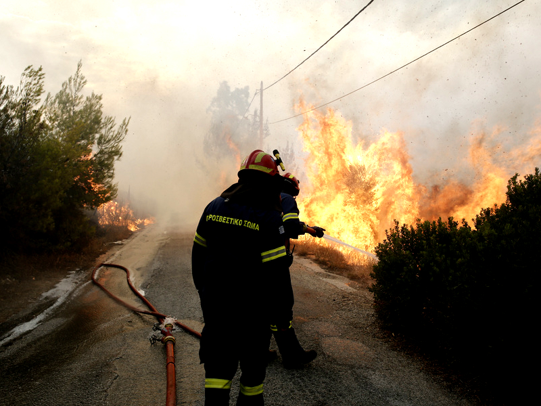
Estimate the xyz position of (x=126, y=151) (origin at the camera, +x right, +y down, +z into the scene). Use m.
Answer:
(-20.94, -7.42, 47.20)

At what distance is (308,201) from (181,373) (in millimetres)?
11755

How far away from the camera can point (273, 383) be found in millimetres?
3072

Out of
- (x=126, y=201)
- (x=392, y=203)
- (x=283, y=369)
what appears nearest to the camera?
(x=283, y=369)

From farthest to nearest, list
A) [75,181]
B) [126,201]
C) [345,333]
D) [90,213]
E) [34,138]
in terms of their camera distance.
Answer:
[126,201] → [90,213] → [75,181] → [34,138] → [345,333]

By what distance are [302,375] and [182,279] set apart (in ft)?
15.4

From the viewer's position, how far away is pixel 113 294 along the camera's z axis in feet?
21.3

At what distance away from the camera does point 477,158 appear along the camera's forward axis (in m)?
13.2

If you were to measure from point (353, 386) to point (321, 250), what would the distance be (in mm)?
6151

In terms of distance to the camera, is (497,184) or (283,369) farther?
(497,184)

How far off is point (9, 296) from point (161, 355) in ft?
15.6

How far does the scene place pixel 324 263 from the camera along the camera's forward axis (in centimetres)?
833

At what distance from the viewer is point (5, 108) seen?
8.07 m

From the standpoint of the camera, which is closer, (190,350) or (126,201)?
(190,350)

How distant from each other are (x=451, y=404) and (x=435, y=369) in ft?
1.82

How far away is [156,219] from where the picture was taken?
3043 cm

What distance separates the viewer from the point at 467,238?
3326 mm

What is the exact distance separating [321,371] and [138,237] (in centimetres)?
1499

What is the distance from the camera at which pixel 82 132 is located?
1294 centimetres

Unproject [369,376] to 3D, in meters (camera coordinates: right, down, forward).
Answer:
(0.98, 1.70, 3.15)

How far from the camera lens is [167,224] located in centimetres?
2353

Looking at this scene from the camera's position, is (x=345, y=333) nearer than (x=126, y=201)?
Yes

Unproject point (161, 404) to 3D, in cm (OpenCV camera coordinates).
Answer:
(-95, 176, 284)
